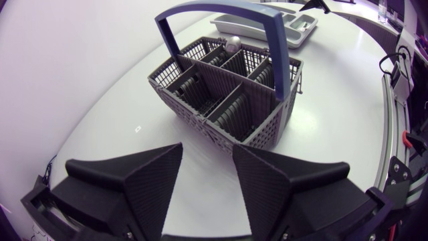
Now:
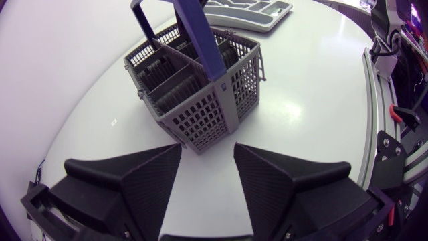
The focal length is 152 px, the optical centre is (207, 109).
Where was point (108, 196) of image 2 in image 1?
on the gripper
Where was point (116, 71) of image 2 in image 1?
[136, 76]
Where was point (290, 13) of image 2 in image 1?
[316, 27]
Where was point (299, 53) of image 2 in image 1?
[326, 72]
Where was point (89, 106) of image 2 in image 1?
[107, 108]
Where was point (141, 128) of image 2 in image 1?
[168, 139]
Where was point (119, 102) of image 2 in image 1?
[142, 108]
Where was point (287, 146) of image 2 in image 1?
hidden
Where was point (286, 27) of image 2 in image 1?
[312, 42]
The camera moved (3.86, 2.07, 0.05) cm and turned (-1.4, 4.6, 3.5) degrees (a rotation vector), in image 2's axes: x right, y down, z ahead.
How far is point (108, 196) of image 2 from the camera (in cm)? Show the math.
In image 1: it moves with the camera, so can't triangulate
Estimated depth ≈ 3.5 cm
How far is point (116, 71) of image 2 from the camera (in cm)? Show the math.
In image 1: (136, 76)
Lens distortion: too large to triangulate
Estimated depth ≈ 51.5 cm
